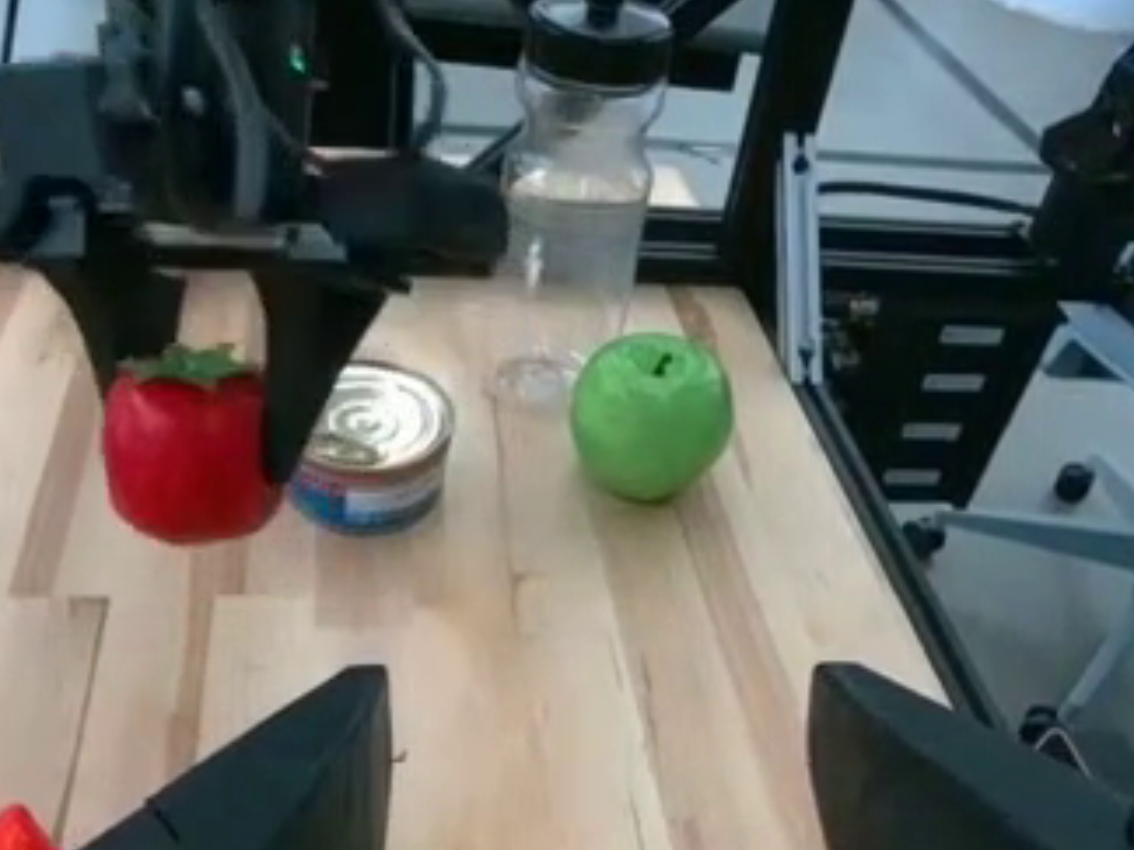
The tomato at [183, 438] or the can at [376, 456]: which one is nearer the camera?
The tomato
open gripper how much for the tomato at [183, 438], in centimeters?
About 4.8cm
